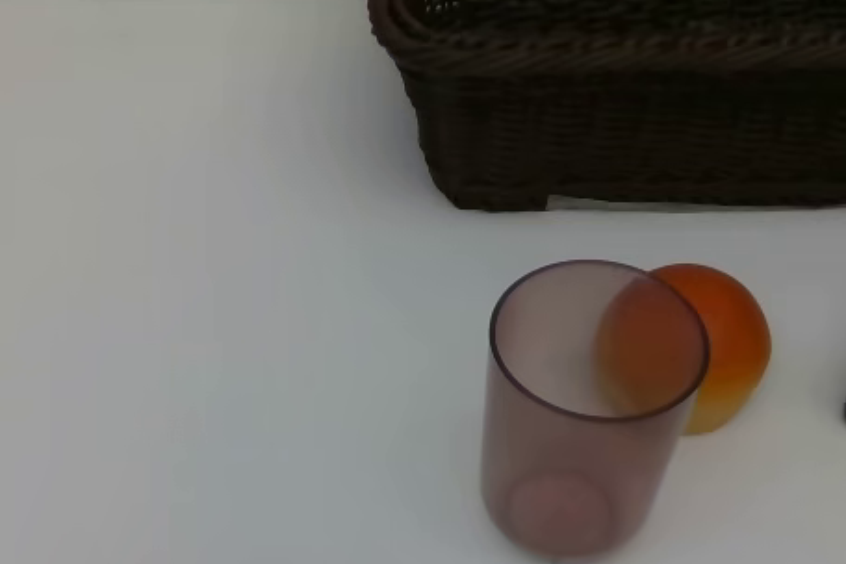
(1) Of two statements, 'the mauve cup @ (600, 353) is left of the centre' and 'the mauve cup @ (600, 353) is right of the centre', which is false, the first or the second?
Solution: the first
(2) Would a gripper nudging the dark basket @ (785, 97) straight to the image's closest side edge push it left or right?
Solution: right
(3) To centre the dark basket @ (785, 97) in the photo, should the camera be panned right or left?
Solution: right
